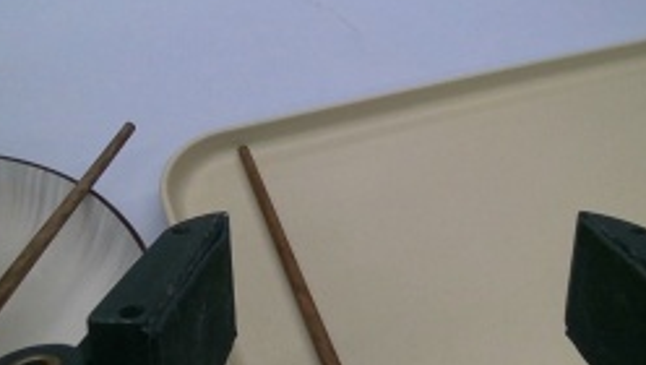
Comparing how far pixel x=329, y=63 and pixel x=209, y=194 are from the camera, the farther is pixel x=329, y=63.
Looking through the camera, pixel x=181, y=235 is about 0.090m away.
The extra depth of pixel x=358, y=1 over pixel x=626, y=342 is 0.295m.
